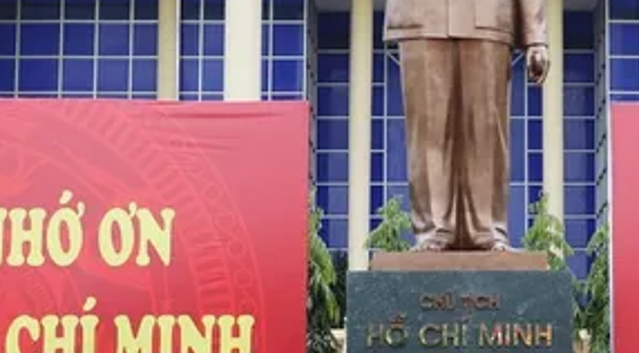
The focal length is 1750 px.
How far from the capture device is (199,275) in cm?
1091

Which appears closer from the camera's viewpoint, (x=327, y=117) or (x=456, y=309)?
(x=456, y=309)

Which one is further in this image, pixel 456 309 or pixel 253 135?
pixel 253 135

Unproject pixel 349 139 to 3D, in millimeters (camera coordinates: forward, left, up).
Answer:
(20693, -357, 435)

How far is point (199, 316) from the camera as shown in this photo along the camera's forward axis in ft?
35.8

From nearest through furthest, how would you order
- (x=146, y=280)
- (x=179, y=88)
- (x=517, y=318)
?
(x=517, y=318) → (x=146, y=280) → (x=179, y=88)

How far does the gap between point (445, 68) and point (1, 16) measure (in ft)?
46.2

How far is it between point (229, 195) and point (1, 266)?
1.46m

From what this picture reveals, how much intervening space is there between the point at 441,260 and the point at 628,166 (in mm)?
3211

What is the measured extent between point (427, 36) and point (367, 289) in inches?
45.2

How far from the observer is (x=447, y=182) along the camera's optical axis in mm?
7785

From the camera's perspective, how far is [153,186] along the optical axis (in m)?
10.9

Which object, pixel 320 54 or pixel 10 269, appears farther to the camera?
pixel 320 54

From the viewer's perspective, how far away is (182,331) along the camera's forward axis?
10899mm

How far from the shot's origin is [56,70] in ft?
68.7

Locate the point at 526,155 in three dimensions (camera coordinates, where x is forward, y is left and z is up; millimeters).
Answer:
(20676, -2453, 254)

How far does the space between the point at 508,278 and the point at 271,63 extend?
1288 cm

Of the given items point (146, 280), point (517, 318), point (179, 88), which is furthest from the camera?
point (179, 88)

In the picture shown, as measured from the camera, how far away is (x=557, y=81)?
20.8 meters

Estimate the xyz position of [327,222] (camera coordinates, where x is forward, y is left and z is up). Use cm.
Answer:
(2085, -9, -55)

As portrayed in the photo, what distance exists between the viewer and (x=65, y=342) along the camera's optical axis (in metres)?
10.9

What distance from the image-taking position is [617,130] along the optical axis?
10.6 meters

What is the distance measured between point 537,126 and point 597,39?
1454 mm
